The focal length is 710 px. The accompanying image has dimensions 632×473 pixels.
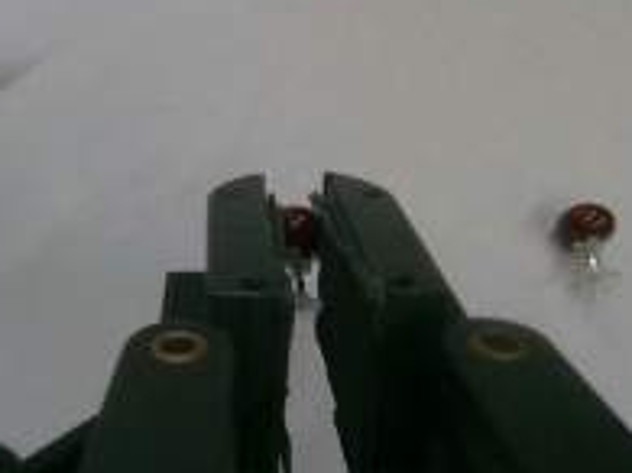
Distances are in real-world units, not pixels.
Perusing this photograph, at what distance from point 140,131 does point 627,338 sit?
11.1cm

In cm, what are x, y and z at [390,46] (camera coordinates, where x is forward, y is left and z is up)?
(17.6, -1.8, 4.7)

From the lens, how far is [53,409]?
4.98 inches

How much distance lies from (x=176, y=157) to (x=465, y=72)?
7.5 centimetres

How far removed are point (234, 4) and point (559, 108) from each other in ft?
0.273

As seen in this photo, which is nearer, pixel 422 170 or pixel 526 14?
pixel 422 170

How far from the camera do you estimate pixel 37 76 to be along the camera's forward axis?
0.506ft

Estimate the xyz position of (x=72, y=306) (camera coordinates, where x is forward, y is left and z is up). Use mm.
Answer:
(135, 48, -14)

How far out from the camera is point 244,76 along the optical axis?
6.49 inches

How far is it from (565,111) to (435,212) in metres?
0.045

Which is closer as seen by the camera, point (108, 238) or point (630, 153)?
point (108, 238)

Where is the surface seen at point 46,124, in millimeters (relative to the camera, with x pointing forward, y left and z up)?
(150, 60, 25)

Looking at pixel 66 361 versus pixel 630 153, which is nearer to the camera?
pixel 66 361

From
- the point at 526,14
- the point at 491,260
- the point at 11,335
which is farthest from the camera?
the point at 526,14

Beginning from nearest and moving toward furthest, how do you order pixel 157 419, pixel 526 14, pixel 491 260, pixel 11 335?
pixel 157 419 < pixel 11 335 < pixel 491 260 < pixel 526 14

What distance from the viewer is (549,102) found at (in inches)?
6.99

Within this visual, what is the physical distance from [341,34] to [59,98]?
0.071 m

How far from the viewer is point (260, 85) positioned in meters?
0.164

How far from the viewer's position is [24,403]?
0.414 feet

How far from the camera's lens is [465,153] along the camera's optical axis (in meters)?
0.167

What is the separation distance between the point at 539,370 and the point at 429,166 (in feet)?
0.325

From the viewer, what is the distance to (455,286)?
15.3 centimetres

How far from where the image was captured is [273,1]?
17.6 cm
